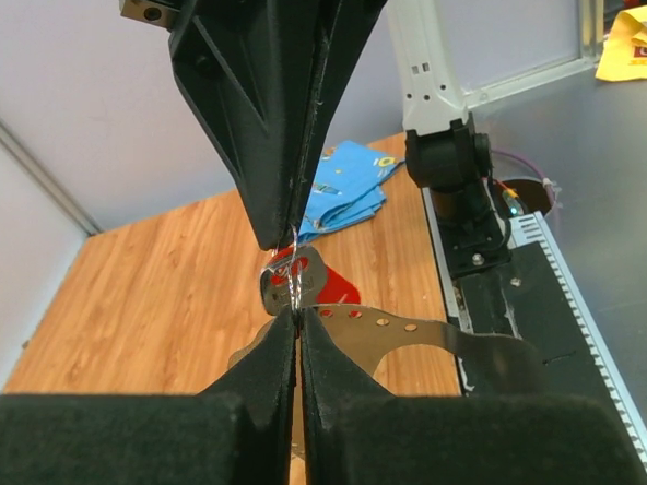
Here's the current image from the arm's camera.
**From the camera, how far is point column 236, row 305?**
26.0in

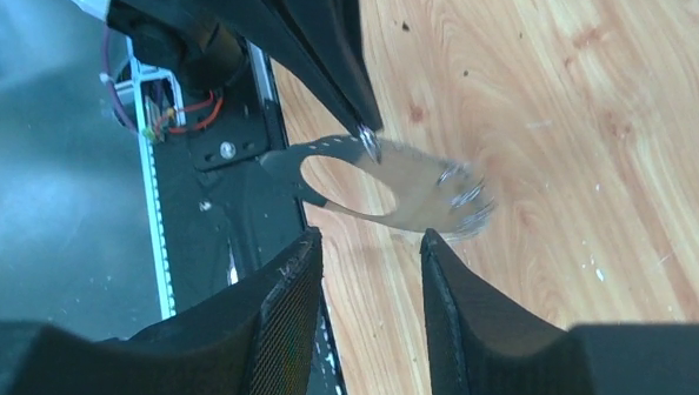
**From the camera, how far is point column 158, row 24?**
13.8in

